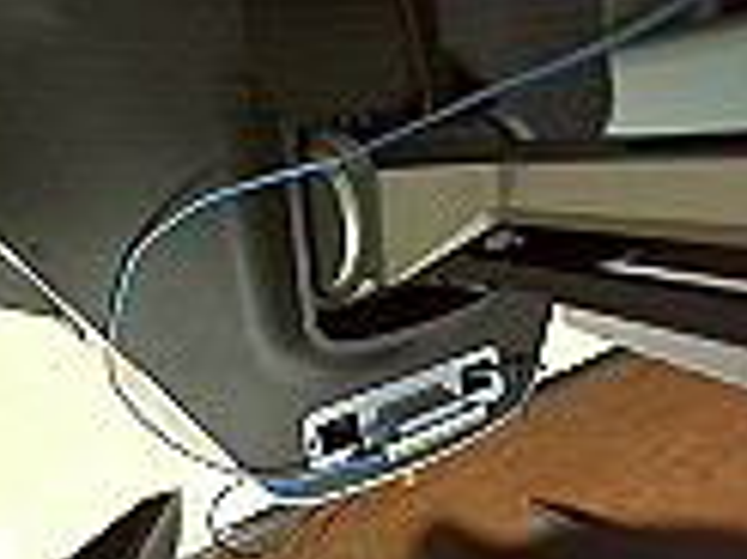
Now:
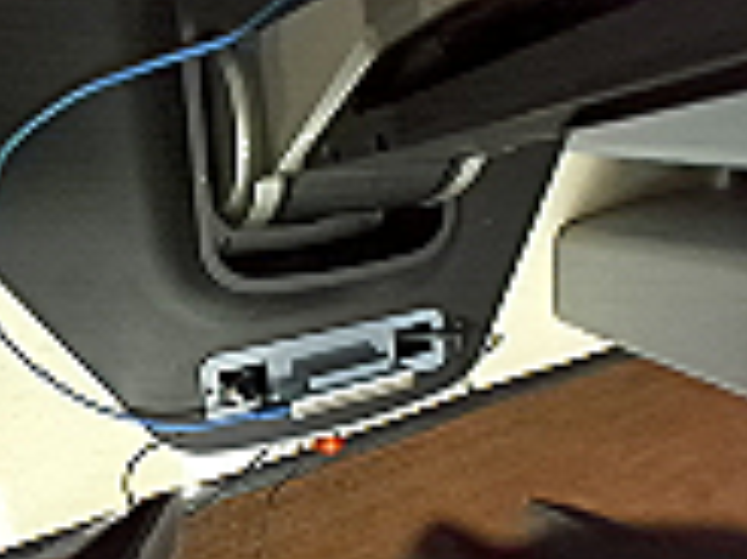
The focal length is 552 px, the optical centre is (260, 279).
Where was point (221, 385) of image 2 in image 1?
[321, 437]
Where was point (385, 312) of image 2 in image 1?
[451, 355]
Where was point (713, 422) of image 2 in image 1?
[711, 405]
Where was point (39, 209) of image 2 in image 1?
[164, 301]
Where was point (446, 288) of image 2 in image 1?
[500, 327]
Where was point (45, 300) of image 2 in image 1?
[172, 378]
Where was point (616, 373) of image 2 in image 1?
[622, 370]
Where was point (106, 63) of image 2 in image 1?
[213, 167]
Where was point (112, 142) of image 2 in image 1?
[221, 235]
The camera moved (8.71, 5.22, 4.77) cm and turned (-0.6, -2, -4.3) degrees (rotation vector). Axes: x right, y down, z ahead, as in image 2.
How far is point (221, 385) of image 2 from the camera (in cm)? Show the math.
Match in image 1: (321, 437)
Lens distortion: small
Without the rotation = (321, 437) rotated by (0.6, 2, 4.3) degrees = (329, 436)
Disparity in x = 329 - 221 = 108 px
Pixels from centre = 329 - 260 = 69 px
Depth = (focal length * move right - pixels from centre * move ahead) / disparity = (552 * 8.71 - 69 * 4.77) / 108 = (4807.92 - 329.13) / 108 = 4478.79 / 108 = 41.5 cm
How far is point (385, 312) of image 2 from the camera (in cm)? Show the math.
Match in image 1: (451, 355)
Lens distortion: small
Without the rotation = (451, 355) rotated by (0.6, 2, 4.3) degrees = (466, 365)
Disparity in x = 466 - 385 = 81 px
Pixels from centre = 466 - 260 = 206 px
Depth = (focal length * move right - pixels from centre * move ahead) / disparity = (552 * 8.71 - 206 * 4.77) / 81 = (4807.92 - 982.62) / 81 = 3825.3 / 81 = 47.2 cm
